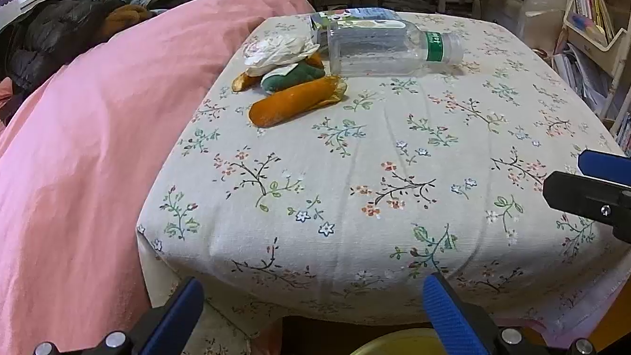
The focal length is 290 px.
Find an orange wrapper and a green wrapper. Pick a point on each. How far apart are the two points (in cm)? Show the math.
Orange wrapper: pixel (295, 103), depth: about 25.0 cm
Green wrapper: pixel (295, 77), depth: about 26.6 cm
Gap across the image: about 3.3 cm
Depth gap = 26.6 - 25.0 = 1.6 cm
Distance = sqrt(gap across the image^2 + depth gap^2) = sqrt(3.3^2 + 1.6^2) = 3.7 cm
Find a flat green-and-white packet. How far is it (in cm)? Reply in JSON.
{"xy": [351, 18], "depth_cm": 30.5}
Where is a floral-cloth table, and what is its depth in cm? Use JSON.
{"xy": [399, 147], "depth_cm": 22.0}
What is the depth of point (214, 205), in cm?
19.4
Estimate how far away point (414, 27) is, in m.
0.27
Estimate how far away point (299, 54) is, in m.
0.28
